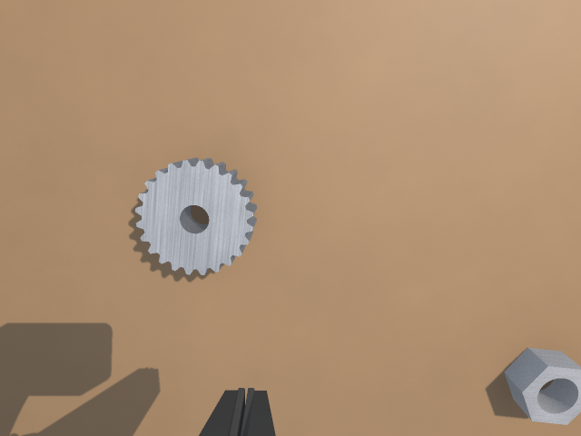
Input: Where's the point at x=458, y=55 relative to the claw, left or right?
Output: right
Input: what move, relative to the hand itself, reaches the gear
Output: 40 millimetres to the left, 26 millimetres up and 85 millimetres forward
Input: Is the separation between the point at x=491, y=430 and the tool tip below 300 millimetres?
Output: yes
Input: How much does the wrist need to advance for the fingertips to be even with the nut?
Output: about 94 millimetres
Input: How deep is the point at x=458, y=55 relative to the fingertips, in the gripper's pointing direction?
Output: about 105 millimetres
